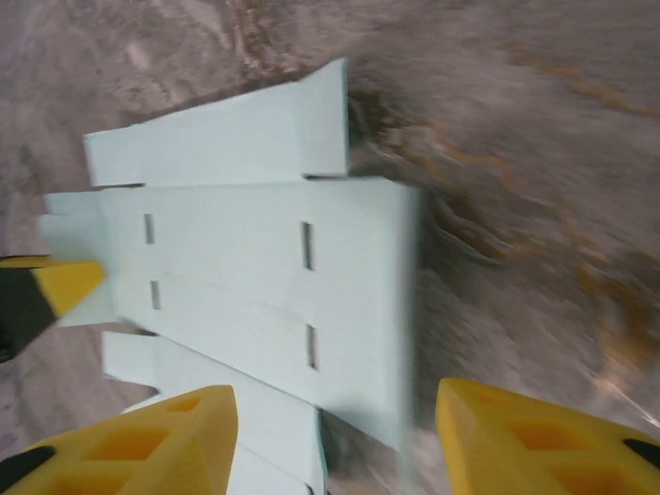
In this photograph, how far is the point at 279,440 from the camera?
7.87 inches

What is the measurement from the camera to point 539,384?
118 mm

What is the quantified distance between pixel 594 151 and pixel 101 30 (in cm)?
32.9

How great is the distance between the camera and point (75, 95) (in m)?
0.339

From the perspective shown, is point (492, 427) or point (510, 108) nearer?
point (492, 427)

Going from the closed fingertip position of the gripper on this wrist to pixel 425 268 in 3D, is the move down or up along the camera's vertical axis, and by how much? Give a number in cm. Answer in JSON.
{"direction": "up", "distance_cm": 2.8}

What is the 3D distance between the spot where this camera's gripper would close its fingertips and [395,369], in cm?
6.1

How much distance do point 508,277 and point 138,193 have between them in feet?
0.734

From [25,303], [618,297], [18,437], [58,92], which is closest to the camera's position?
[618,297]

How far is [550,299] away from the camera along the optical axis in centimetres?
11.4

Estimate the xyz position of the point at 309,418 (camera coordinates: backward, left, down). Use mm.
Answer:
(-184, 10, 78)

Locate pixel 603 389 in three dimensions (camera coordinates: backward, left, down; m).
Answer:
(-0.107, -0.073, 0.038)

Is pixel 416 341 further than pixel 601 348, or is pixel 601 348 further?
pixel 416 341

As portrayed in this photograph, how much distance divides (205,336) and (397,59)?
0.177 metres

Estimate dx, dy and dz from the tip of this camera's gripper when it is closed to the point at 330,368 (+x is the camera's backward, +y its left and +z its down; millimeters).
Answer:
(-78, 1, 16)

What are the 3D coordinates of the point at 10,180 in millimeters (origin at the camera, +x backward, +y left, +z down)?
(-524, 422, -88)

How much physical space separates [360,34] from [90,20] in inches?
10.42

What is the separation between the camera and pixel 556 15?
105mm

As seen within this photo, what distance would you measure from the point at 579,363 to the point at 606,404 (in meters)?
0.012

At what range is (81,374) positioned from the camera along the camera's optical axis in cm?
41.1

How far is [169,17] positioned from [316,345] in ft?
0.663

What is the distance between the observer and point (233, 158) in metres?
0.191

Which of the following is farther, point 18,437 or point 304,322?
point 18,437

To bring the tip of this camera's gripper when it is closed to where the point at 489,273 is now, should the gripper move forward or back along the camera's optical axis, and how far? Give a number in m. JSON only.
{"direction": "forward", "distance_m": 0.031}

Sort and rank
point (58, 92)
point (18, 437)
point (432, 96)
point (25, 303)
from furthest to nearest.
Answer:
point (18, 437), point (58, 92), point (25, 303), point (432, 96)

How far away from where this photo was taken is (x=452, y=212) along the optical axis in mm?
130

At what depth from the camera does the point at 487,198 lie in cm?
12.3
